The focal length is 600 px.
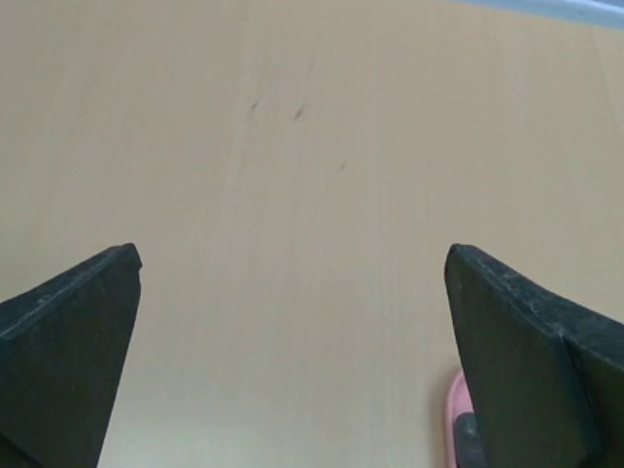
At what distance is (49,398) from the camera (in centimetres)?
10.4

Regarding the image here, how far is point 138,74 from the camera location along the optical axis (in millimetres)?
430

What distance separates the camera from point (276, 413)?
32.8 centimetres

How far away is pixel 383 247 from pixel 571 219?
13.9 cm

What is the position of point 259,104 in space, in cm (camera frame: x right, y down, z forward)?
(-3.8, -9.4, 43.0)

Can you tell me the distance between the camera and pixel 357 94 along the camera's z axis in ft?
1.46

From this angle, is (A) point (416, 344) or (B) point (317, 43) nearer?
(A) point (416, 344)

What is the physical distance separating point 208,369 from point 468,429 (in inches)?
5.60

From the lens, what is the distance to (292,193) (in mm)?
396

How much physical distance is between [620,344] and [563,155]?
0.39 metres

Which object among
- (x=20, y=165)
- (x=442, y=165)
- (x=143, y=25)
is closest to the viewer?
(x=20, y=165)

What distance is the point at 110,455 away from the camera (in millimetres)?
309

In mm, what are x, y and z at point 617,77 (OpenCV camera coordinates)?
(257, -132, 490)

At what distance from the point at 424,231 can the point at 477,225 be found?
0.04 m

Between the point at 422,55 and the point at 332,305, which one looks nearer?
the point at 332,305

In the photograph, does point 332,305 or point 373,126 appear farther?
point 373,126

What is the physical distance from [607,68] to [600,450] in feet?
1.64

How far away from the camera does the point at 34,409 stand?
98mm

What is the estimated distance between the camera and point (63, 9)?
0.46m

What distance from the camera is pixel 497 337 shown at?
0.11m

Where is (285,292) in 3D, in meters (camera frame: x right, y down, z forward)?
(-0.016, 0.035, 0.362)

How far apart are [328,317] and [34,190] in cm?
20.0

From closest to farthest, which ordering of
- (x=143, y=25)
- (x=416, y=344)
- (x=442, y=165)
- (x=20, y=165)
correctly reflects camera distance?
(x=416, y=344)
(x=20, y=165)
(x=442, y=165)
(x=143, y=25)
